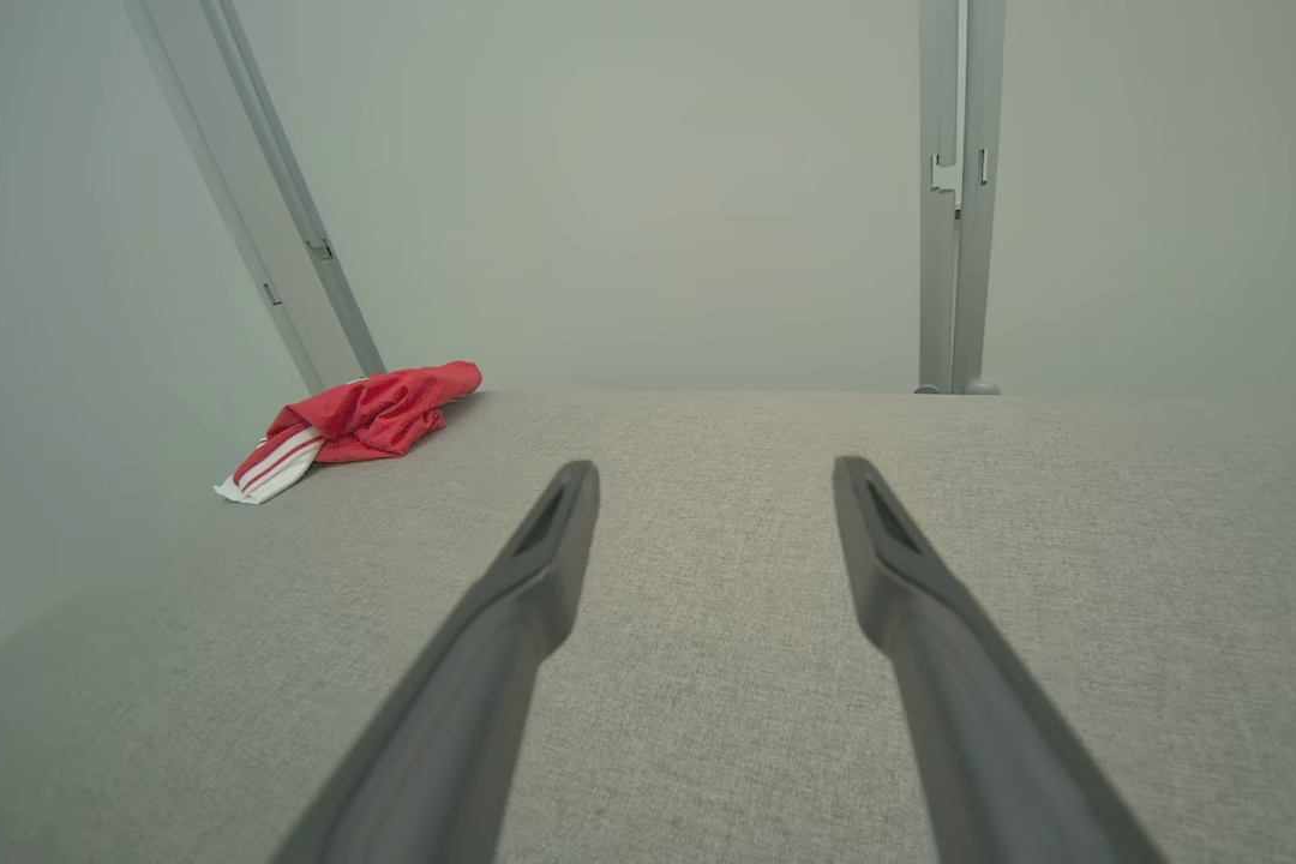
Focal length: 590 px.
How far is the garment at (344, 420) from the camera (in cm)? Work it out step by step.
Actual size ≈ 6.1 cm
Endpoints: (333, 388), (357, 459)
Size in pixels = sqrt((357 - 333)^2 + (459 - 388)^2) = 75 px
Distance from the camera = focal length * actual size / size in pixels = 590 * 6.1 / 75 = 48.0 cm
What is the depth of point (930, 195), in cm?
59.5
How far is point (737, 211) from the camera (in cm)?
67.4
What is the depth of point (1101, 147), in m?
0.527
